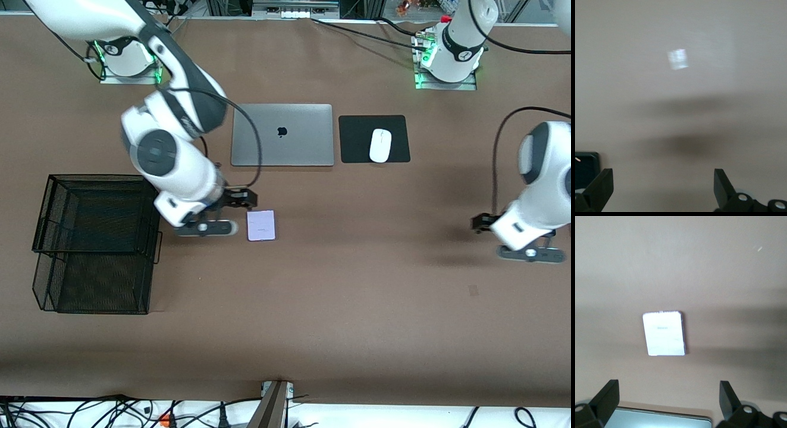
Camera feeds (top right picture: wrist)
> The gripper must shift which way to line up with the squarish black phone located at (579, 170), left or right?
Left, judging by the image.
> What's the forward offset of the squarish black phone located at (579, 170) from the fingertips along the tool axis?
About 16.4 centimeters.
